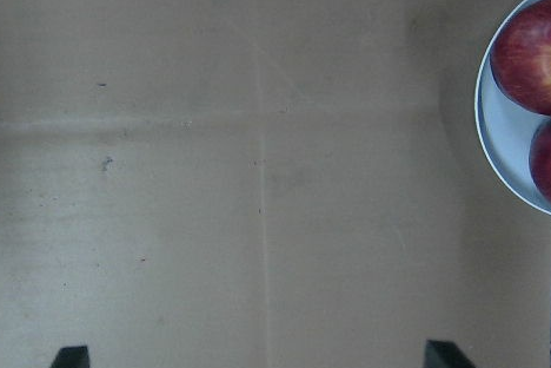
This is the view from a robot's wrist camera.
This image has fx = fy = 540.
Q1. The plate located at <508, 126> closer than 9.9 in to the fingertips? (yes/no)
A1. No.

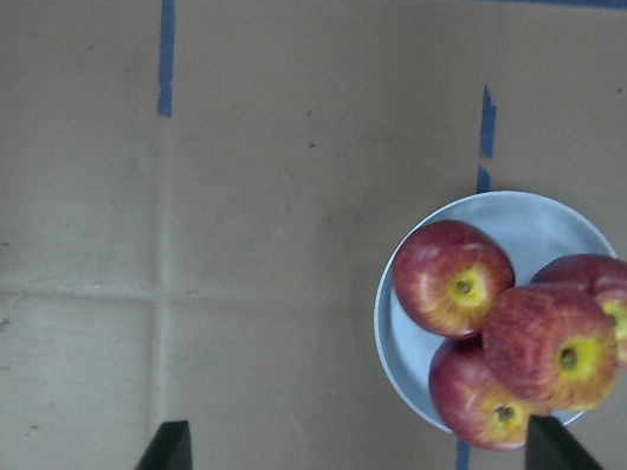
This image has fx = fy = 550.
Q2. The plate located at <534, 227> closer than 5 in to the fingertips? (yes/no)
A2. No.

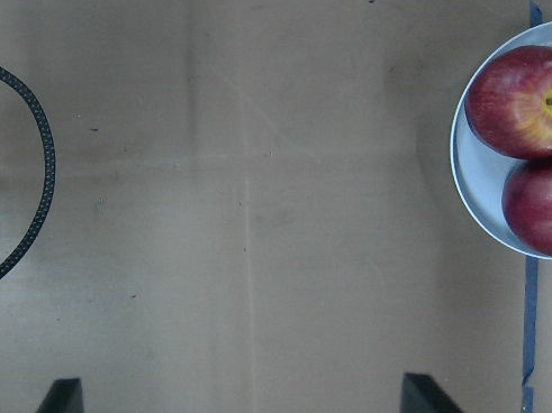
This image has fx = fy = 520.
Q3. The plate located at <481, 170> closer than 6 in to the fingertips? (yes/no)
A3. No.

